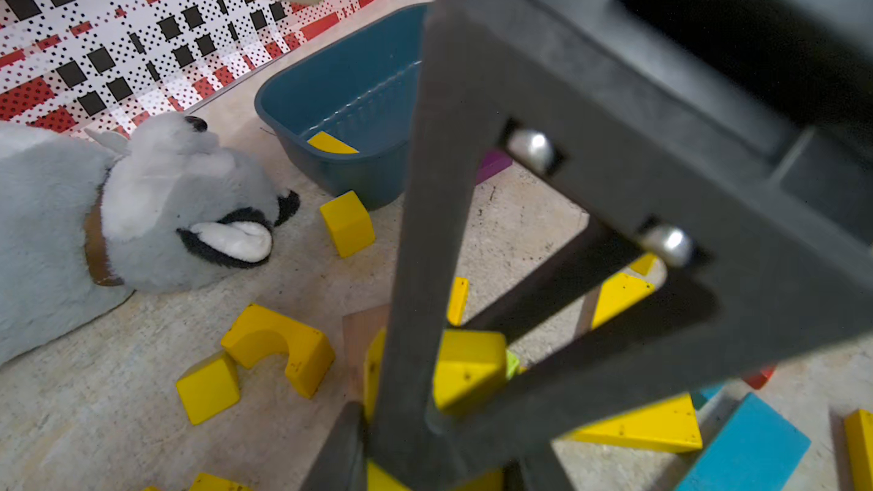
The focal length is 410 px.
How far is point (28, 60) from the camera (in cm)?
39.8
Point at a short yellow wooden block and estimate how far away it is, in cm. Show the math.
Pixel: (261, 335)
Opposite edges: (234, 324), (326, 371)
Apparent size = √((326 - 234)² + (371 - 324)²) = 103 px
True size ≈ 6.4 cm
Depth = focal length × true size / apparent size = 410 × 6.4 / 103 = 25.5 cm
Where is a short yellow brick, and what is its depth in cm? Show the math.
Pixel: (347, 217)
Opposite edges: (337, 197), (361, 249)
Apparent size = √((361 - 337)² + (249 - 197)²) = 57 px
True size ≈ 4.1 cm
Depth = focal length × true size / apparent size = 410 × 4.1 / 57 = 29.5 cm
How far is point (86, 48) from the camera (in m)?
0.43
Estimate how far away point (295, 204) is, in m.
0.35
